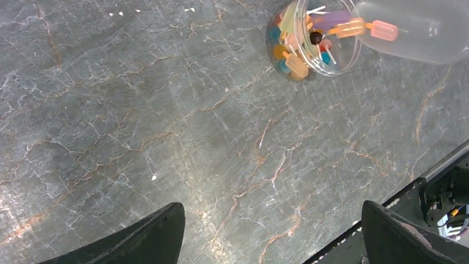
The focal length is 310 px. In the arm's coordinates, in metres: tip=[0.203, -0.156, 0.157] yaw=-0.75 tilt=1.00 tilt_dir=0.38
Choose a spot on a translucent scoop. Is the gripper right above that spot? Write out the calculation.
Translucent scoop: at (433, 30)
Where the gripper would land: (180, 188)
Gap right in the picture: about 0.192 m
Gap up in the picture: about 0.141 m
Picture right, in the arm's axes = (cos(yaw), sin(yaw)) = (cos(-0.75), sin(-0.75)) = (0.732, -0.682)
Picture up, in the arm's axes = (-sin(yaw), cos(yaw)) = (0.682, 0.732)
Move = gap right * picture right + gap up * picture up = 0.192 * (0.732, -0.682) + 0.141 * (0.682, 0.732) = (0.237, -0.028) m
Goal = tip + move = (0.203, -0.156) + (0.237, -0.028) = (0.440, -0.184) m
Distance to move = sqrt(0.237^2 + (-0.028)^2) = 0.239 m
Lined up (within 0.02 m)? 0.239 >= 0.02, so no
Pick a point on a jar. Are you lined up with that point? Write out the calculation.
Jar: at (309, 53)
Where the gripper would land: (180, 188)
Gap right in the picture: about 0.116 m
Gap up in the picture: about 0.130 m
Picture right, in the arm's axes = (cos(yaw), sin(yaw)) = (cos(-0.75), sin(-0.75)) = (0.732, -0.682)
Picture up, in the arm's axes = (-sin(yaw), cos(yaw)) = (0.682, 0.732)
Move = gap right * picture right + gap up * picture up = 0.116 * (0.732, -0.682) + 0.130 * (0.682, 0.732) = (0.174, 0.016) m
Goal = tip + move = (0.203, -0.156) + (0.174, 0.016) = (0.377, -0.140) m
Distance to move = sqrt(0.174^2 + 0.016^2) = 0.175 m
Lined up (within 0.02 m)? 0.175 >= 0.02, so no
